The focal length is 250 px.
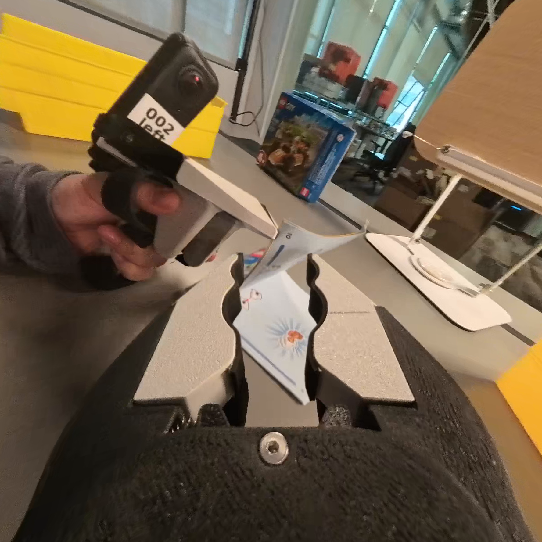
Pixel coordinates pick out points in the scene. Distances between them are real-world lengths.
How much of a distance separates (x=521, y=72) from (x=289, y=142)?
33.8 centimetres

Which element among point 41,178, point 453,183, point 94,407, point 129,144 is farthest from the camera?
point 453,183

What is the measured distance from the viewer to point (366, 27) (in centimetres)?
405.5

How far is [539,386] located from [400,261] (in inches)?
9.13

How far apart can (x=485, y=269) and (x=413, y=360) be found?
3.513 meters

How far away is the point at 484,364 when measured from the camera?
272mm

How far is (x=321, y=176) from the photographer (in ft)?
1.509

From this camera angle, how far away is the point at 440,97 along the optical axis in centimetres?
38.4

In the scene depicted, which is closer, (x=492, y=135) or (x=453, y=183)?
(x=492, y=135)

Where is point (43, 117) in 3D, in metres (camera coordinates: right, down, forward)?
(-0.303, -0.204, 0.342)

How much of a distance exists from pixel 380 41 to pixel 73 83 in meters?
6.050

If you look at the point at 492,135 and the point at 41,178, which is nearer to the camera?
the point at 41,178

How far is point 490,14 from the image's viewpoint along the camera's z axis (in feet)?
11.465

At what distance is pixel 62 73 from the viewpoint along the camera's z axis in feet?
1.053

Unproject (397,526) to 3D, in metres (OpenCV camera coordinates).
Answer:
(0.021, 0.042, 0.039)

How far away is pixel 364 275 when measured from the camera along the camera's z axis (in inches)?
13.52

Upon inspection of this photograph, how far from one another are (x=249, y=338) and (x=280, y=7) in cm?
387.3

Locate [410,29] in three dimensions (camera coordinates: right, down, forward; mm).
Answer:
(2650, -4552, 4709)

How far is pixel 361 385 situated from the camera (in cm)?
6.4

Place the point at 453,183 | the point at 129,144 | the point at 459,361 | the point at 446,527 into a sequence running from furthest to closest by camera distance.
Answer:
1. the point at 453,183
2. the point at 459,361
3. the point at 129,144
4. the point at 446,527

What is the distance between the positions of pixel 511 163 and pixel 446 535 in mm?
440

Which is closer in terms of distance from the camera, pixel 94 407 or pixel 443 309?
pixel 94 407

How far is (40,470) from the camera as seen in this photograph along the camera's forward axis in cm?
11.2
